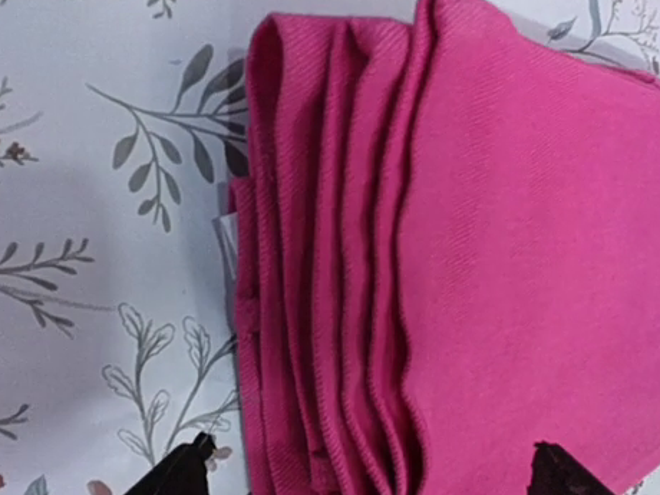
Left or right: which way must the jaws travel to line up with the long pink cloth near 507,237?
right

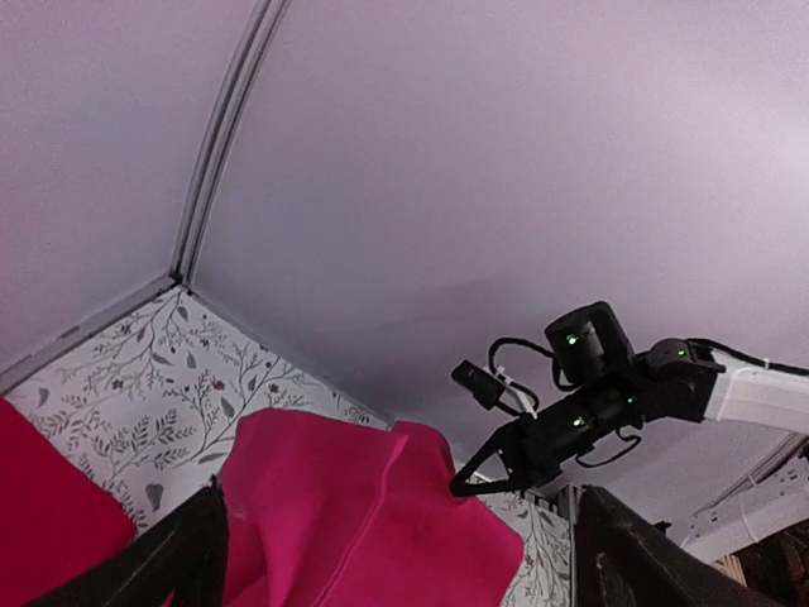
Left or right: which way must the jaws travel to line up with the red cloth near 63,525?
left

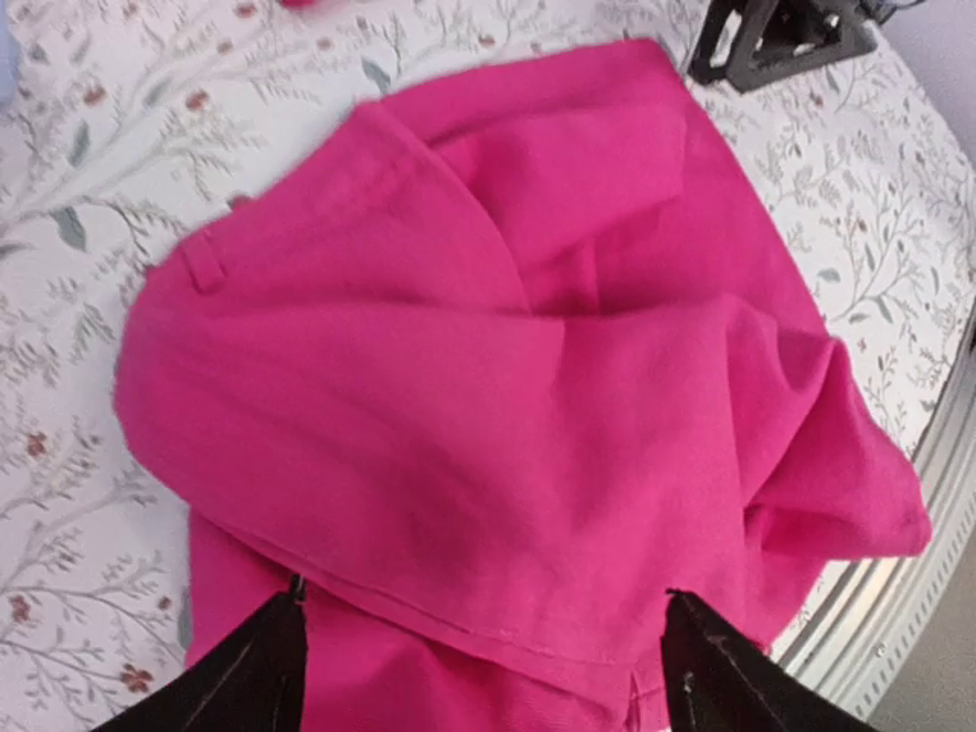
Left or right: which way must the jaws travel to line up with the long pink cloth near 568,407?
right

